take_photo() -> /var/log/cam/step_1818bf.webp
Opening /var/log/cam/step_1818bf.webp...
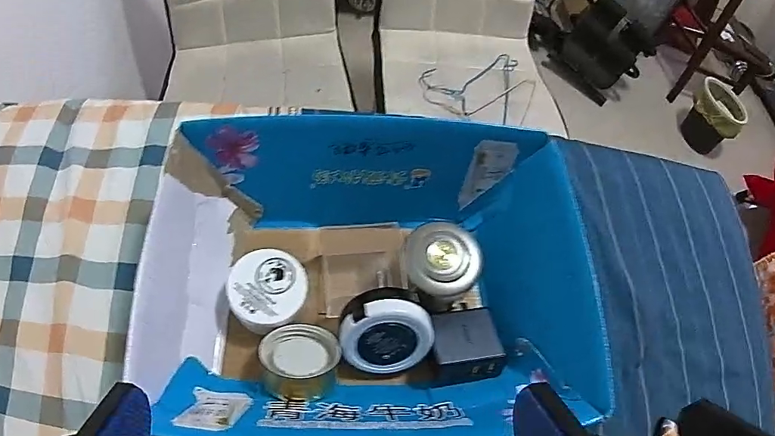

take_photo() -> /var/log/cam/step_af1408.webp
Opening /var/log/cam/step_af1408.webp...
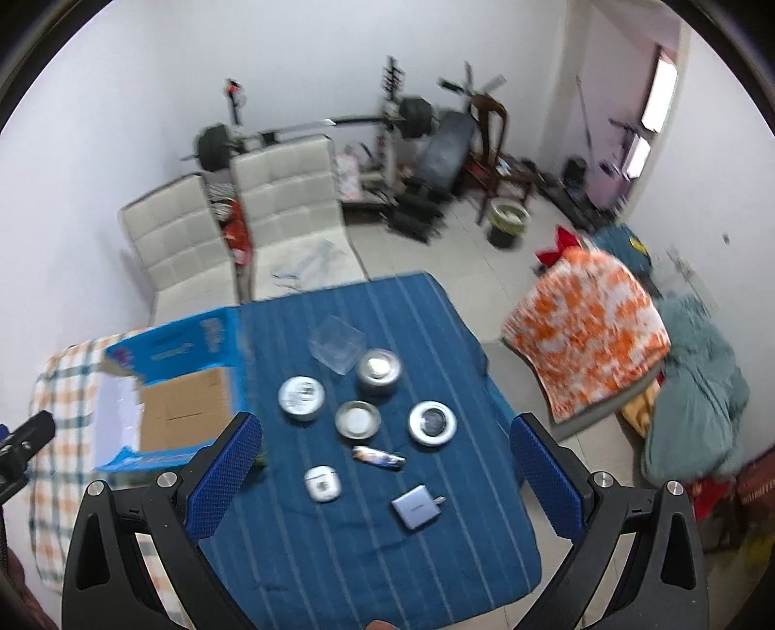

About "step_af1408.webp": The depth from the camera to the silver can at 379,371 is 0.475 m.
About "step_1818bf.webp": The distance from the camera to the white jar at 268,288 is 0.383 m.
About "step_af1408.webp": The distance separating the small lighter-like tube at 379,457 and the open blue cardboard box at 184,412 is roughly 0.373 m.
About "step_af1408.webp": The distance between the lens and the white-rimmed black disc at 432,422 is 0.451 m.
